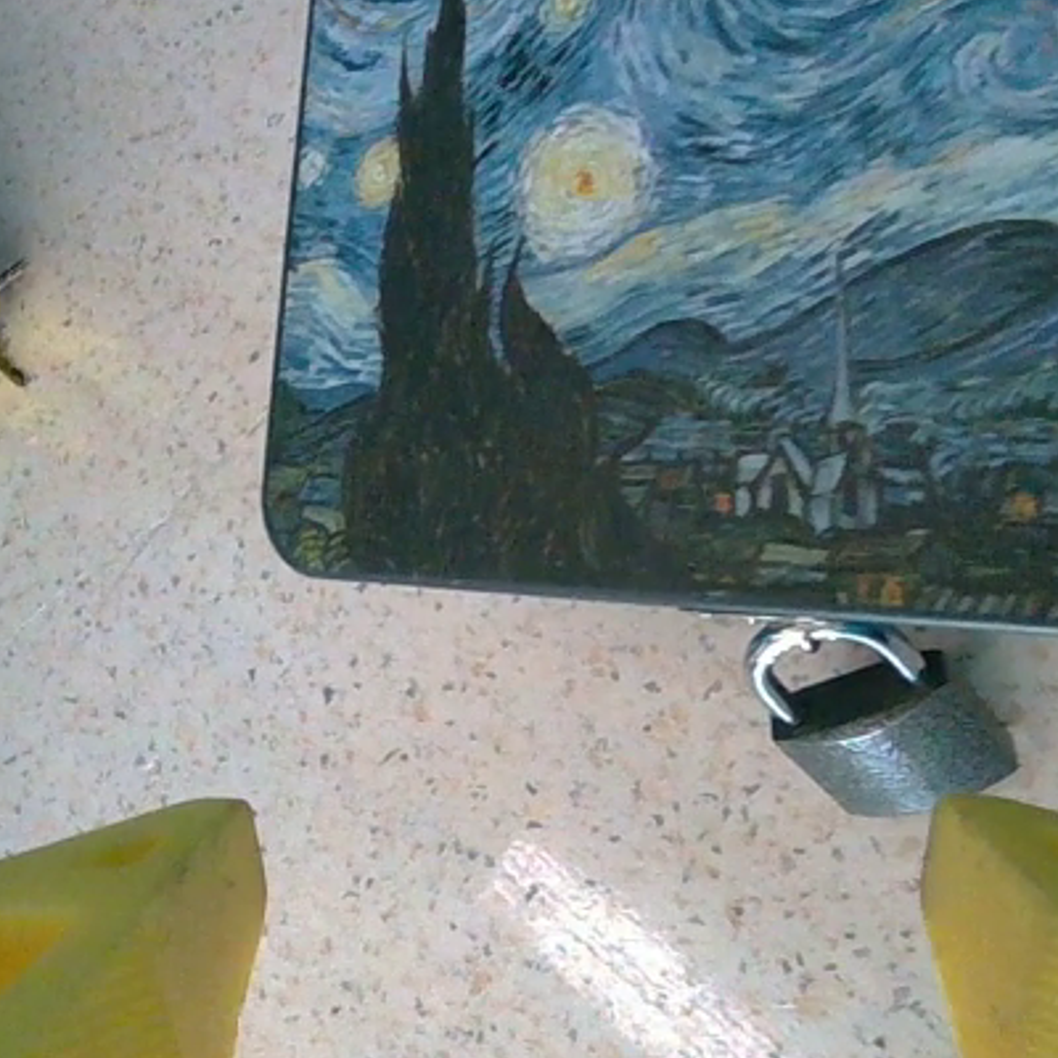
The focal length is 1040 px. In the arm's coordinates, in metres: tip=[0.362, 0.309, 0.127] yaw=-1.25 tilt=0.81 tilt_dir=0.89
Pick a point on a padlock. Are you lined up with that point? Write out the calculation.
Padlock: pixel (876, 720)
Spot straight below the gripper: (857, 768)
Gap right in the image: about 0.005 m
Gap up in the image: about 0.008 m
Image right, in the arm's axes = (cos(yaw), sin(yaw)) = (cos(-1.25), sin(-1.25)) = (0.315, -0.949)
Image up, in the arm's axes = (-sin(yaw), cos(yaw)) = (0.949, 0.315)
Move = gap right * image right + gap up * image up = 0.005 * (0.315, -0.949) + 0.008 * (0.949, 0.315) = (0.009, -0.002) m
Target = tip + move = (0.362, 0.309) + (0.009, -0.002) = (0.371, 0.307) m
Length of the move = sqrt(0.009^2 + (-0.002)^2) = 0.009 m
Lined up (within 0.02 m)? 0.009 < 0.02, so yes
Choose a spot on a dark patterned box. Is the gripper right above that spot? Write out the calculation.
Dark patterned box: pixel (837, 218)
Spot straight below the gripper: (857, 768)
Gap right in the image: about 0.016 m
Gap up in the image: about 0.071 m
Image right, in the arm's axes = (cos(yaw), sin(yaw)) = (cos(-1.25), sin(-1.25)) = (0.315, -0.949)
Image up, in the arm's axes = (-sin(yaw), cos(yaw)) = (0.949, 0.315)
Move = gap right * image right + gap up * image up = 0.016 * (0.315, -0.949) + 0.071 * (0.949, 0.315) = (0.072, 0.007) m
Target = tip + move = (0.362, 0.309) + (0.072, 0.007) = (0.434, 0.316) m
Length of the move = sqrt(0.072^2 + 0.007^2) = 0.072 m
Lined up (within 0.02 m)? 0.072 >= 0.02, so no
